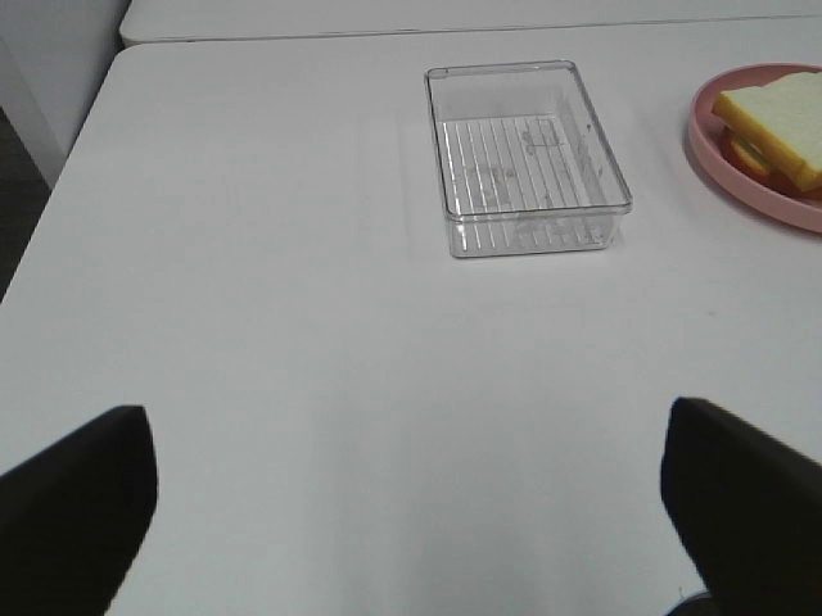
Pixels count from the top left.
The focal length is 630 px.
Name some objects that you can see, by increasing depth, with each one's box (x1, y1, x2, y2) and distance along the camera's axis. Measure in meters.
sandwich: [713, 72, 822, 199], 0.502 m
clear plastic basket: [425, 60, 632, 258], 0.548 m
pink plate: [688, 63, 822, 232], 0.561 m

